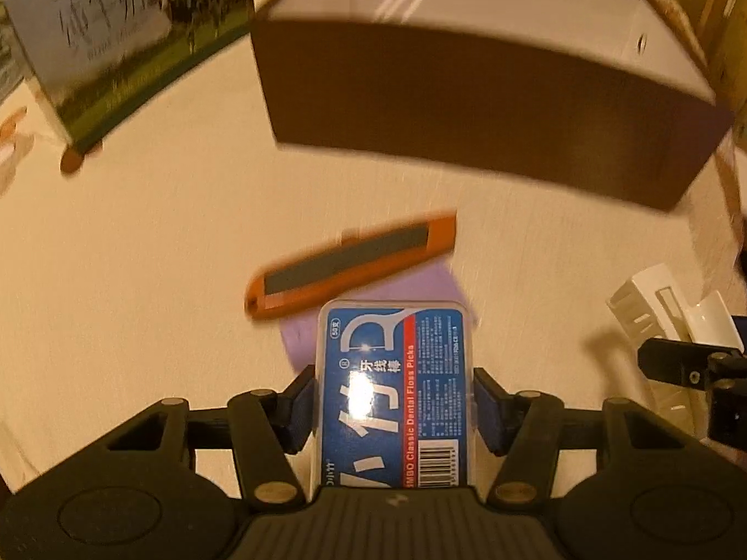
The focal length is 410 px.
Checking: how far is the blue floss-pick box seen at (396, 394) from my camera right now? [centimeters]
About 12.5 cm from the camera.

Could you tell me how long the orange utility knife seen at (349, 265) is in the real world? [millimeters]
close to 143 mm

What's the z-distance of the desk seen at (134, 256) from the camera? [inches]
10.3 in or so.

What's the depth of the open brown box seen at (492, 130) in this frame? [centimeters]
26.6 cm, roughly.

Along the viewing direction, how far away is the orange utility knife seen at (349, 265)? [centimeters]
24.2 cm from the camera.

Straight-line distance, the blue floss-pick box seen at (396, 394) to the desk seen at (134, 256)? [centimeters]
Close to 24.3 cm.

